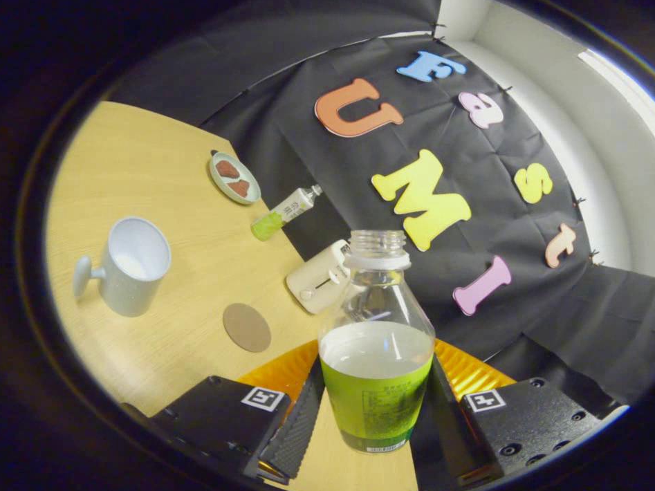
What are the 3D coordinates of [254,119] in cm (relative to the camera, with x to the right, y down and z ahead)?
(-33.6, -57.6, 72.9)

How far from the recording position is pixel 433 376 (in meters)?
0.087

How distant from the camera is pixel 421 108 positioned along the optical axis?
67.4 centimetres

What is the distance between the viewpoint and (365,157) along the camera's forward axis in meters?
0.730

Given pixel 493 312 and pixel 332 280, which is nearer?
pixel 332 280

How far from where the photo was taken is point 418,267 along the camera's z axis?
0.754 metres

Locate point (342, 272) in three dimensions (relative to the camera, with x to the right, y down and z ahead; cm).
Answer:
(3.4, 6.9, 50.2)

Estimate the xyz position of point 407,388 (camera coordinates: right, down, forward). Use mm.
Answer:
(34, 82, 84)

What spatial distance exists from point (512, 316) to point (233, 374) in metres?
1.101

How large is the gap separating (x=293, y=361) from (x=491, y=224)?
0.898 metres

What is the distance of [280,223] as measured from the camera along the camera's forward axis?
0.574 metres

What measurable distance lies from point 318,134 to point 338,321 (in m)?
0.806

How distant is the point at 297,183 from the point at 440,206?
1.729 ft

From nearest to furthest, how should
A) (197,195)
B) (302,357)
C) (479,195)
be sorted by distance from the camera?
(302,357) < (197,195) < (479,195)

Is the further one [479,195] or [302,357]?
[479,195]

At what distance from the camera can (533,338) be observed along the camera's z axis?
0.577 meters

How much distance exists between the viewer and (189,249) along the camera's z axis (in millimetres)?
344

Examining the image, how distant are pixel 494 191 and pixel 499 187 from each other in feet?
0.114

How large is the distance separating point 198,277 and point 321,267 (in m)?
0.274

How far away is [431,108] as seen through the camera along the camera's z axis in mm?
664

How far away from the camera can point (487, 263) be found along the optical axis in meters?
0.718

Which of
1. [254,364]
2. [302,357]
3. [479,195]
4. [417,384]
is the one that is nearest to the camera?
[417,384]
